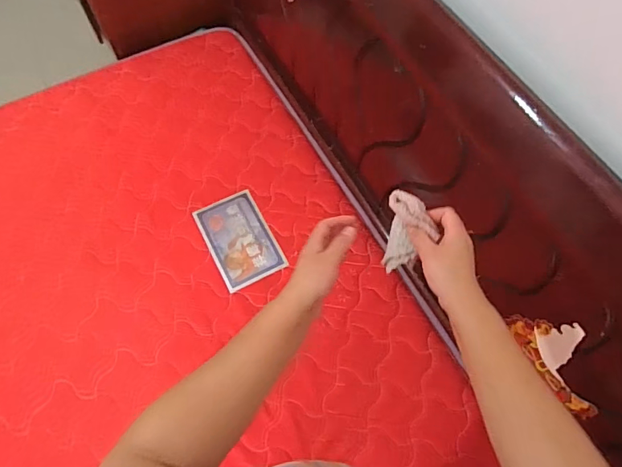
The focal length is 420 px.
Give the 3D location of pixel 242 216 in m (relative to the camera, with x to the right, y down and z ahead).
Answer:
(-0.195, -0.048, 1.195)

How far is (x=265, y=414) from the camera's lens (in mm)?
1002

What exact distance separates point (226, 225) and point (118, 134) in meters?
0.487

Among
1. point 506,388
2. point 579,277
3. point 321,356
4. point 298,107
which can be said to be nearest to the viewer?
point 506,388

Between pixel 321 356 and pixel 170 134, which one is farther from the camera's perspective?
pixel 170 134

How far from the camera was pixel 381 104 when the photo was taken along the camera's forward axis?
0.955 m

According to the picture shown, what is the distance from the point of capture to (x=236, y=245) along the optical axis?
1.158 metres

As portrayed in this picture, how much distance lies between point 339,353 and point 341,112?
0.618 meters

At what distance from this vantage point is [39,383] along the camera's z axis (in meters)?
0.990

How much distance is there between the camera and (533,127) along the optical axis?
0.667 metres

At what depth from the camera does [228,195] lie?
123.5 cm

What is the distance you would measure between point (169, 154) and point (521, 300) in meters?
1.043

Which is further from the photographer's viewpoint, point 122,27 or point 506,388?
point 122,27

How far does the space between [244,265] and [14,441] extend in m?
0.651

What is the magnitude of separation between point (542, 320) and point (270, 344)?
53.8 centimetres

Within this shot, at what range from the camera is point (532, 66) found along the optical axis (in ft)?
2.464

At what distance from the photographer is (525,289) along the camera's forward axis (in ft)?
2.491

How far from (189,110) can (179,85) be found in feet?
0.361

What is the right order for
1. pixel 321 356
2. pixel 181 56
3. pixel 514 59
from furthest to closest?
pixel 181 56, pixel 321 356, pixel 514 59

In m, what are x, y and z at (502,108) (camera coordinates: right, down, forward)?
(0.320, -0.209, 0.699)

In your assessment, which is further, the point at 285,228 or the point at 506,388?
the point at 285,228

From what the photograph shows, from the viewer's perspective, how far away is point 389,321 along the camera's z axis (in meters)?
1.077

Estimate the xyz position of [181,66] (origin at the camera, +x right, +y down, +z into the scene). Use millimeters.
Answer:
(-445, -572, 1435)
